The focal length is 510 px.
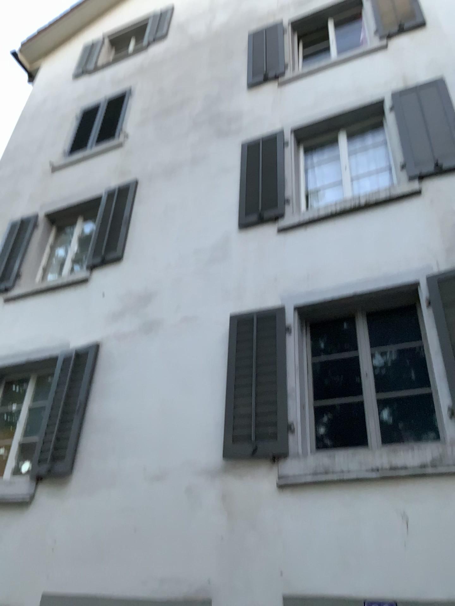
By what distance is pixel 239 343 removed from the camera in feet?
15.2

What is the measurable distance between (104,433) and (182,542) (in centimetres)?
145

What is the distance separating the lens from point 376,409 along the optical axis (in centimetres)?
404

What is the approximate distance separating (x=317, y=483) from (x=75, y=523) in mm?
2235

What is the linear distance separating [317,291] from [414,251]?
915mm

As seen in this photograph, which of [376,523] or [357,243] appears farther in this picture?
[357,243]

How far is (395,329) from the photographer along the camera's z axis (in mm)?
4336

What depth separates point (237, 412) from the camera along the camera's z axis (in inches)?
169

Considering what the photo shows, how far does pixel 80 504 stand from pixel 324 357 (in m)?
2.57

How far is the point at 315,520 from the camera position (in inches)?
142

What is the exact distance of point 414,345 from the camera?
420cm

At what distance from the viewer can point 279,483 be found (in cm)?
383

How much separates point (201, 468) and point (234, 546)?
2.27 feet

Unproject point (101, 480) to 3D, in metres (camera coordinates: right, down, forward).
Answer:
(-1.14, 1.69, 4.66)

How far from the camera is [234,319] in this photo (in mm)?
4828

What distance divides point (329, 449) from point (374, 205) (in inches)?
93.5

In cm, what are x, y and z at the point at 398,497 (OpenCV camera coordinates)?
(116, 136, 344)

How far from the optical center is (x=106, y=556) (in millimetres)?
4188

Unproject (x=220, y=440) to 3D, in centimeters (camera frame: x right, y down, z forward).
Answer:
(-5, 121, 428)
